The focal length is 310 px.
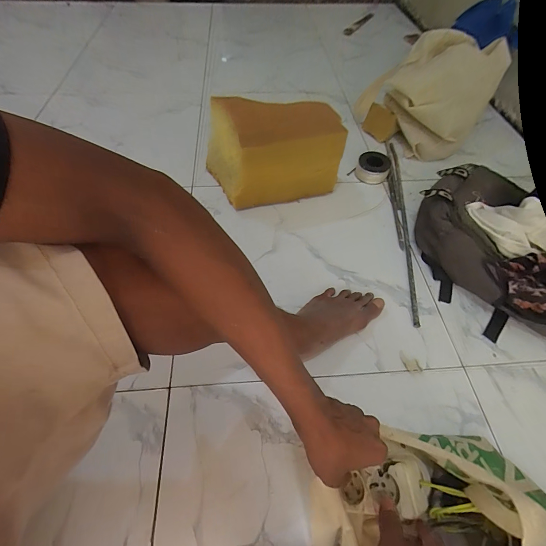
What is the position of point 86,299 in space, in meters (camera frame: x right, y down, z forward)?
(-0.113, 0.016, 0.185)

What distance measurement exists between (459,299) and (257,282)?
514 mm

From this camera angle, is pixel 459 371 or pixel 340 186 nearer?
pixel 459 371

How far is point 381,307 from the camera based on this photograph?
57.5cm

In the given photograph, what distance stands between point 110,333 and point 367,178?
728 millimetres

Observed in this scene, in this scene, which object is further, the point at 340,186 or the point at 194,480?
the point at 340,186

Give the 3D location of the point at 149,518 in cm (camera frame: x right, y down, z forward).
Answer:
(-16.2, 32.3, 40.1)

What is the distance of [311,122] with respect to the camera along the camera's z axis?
61.5 cm

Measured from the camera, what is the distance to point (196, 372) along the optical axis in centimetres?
51.2

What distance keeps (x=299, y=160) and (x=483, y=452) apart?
0.587 meters

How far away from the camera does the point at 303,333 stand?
473 millimetres

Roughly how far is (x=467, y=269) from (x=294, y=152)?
16.37 inches

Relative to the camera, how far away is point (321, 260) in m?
0.655

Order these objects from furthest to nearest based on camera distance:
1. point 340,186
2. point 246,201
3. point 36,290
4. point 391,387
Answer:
point 340,186 → point 246,201 → point 391,387 → point 36,290

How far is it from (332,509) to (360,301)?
12.71 inches

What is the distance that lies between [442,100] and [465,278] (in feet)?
1.567

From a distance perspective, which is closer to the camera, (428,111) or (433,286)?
(433,286)

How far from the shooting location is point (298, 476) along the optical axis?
43.2cm

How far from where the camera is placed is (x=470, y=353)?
0.542m

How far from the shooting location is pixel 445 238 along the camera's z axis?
592 mm

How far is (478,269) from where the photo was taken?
588mm

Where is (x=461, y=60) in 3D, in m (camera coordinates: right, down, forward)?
(0.489, -0.551, 0.793)

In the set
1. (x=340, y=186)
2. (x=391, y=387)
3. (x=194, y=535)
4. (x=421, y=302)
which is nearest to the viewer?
(x=194, y=535)
